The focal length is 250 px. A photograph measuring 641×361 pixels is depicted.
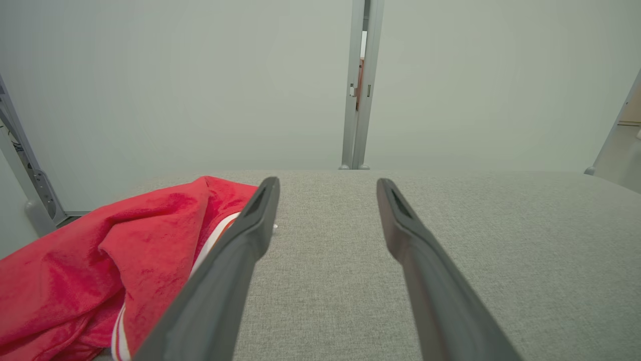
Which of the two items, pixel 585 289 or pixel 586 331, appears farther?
pixel 585 289

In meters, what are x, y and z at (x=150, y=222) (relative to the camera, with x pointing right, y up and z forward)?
(-0.146, -0.043, 0.207)

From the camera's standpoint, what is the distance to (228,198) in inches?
12.43

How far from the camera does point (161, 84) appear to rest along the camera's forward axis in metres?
0.685

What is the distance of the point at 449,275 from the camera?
0.212ft

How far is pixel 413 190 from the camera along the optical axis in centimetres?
42.6

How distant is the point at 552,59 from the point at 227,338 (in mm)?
1085

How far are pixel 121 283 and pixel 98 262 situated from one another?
2.4 cm

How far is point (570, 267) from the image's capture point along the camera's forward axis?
0.276 meters

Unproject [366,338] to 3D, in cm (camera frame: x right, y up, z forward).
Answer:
(4.0, -14.3, 20.8)

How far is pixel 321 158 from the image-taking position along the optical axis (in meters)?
0.825

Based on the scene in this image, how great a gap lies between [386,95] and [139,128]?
76.1 centimetres

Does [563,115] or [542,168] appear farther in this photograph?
[542,168]

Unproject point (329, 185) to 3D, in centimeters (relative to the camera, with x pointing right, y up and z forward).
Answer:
(1.7, -2.3, 43.7)

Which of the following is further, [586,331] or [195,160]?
[195,160]

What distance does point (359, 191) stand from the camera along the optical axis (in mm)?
416

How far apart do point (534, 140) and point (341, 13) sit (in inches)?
31.81

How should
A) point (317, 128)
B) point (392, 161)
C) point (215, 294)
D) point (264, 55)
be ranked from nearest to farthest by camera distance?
point (215, 294)
point (264, 55)
point (317, 128)
point (392, 161)

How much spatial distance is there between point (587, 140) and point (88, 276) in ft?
4.565

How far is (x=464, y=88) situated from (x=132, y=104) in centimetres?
100.4

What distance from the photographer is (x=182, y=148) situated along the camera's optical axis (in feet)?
2.540

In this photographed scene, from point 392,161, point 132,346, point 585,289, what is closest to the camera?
point 132,346

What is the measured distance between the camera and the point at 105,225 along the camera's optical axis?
0.646ft
